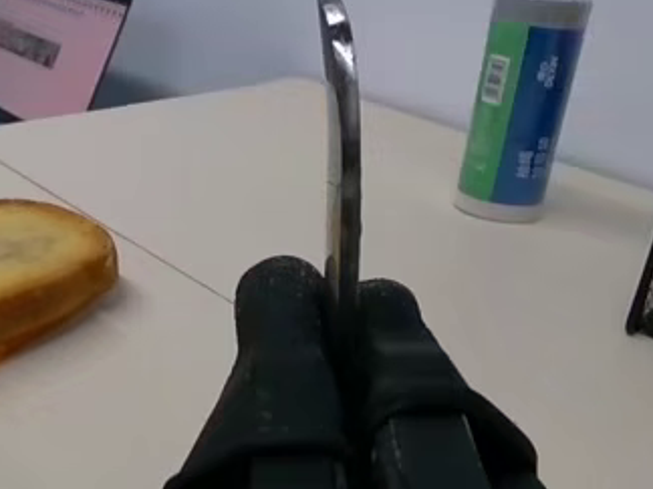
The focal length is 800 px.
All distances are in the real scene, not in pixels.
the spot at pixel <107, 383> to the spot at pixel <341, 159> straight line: 275 millimetres
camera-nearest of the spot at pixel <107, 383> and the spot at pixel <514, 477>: the spot at pixel <514, 477>
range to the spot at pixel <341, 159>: 74 millimetres
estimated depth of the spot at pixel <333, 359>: 84 millimetres
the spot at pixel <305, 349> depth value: 78 millimetres
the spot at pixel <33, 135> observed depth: 610 millimetres
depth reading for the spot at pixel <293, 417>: 67 millimetres
